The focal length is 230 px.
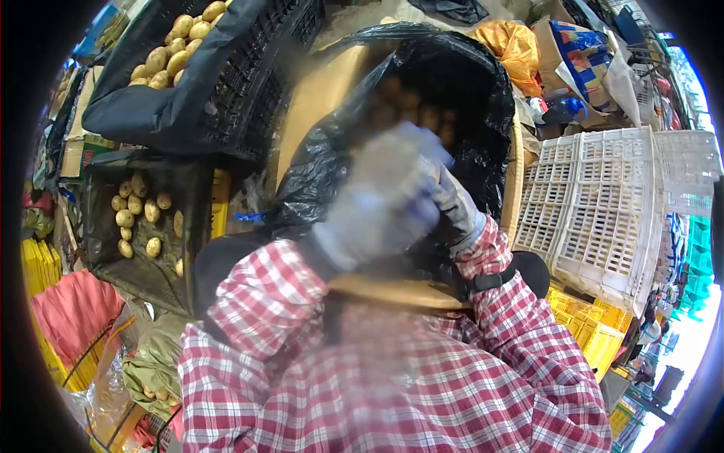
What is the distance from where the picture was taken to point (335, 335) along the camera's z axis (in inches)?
14.14

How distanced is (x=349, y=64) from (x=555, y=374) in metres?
0.496

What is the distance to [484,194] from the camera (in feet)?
1.458

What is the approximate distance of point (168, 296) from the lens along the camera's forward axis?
0.447 metres

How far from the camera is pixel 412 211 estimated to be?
0.209 m

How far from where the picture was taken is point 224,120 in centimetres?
33.5

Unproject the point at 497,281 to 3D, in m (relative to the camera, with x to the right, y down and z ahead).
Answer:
(0.172, 0.067, 0.290)

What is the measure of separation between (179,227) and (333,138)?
59.4 centimetres

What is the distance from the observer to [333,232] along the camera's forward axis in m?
0.242

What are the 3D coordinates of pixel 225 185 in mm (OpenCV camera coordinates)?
(-447, -145, 584)

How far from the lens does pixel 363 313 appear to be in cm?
39.6

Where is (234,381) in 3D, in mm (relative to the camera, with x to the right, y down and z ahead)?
(-136, 143, 160)

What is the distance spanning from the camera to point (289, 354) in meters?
0.295

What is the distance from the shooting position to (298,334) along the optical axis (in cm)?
31.9
